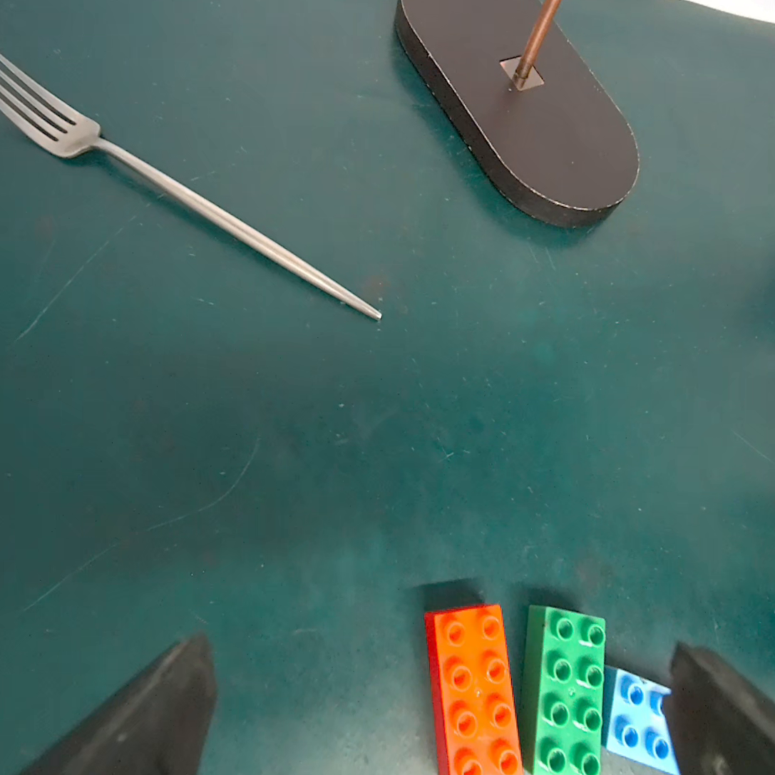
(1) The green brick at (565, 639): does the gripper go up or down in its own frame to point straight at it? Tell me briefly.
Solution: The gripper should go down.
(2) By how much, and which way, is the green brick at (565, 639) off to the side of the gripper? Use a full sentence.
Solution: The sideways correction needed to align the end effector with the green brick is 2.2 inches right.
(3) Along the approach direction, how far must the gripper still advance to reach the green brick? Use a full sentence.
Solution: Counting only the direction the gripper points, the green brick is ahead of the jaw tips by 3.4 inches.
